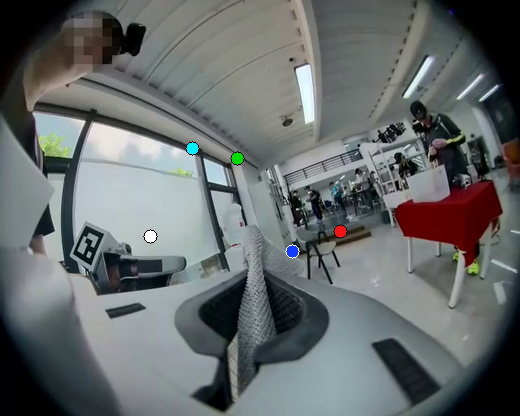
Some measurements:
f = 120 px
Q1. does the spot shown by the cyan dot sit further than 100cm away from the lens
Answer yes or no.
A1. Yes

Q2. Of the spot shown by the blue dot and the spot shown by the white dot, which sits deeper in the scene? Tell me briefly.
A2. That would be the spot shown by the blue dot.

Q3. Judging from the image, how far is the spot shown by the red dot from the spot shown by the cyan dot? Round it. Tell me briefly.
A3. My estimate is 371cm.

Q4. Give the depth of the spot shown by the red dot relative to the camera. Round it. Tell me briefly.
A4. It's 276cm away.

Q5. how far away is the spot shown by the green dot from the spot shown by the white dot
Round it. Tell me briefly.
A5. roughly 230cm

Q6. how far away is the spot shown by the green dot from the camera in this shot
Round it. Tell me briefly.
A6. I'd say 266cm.

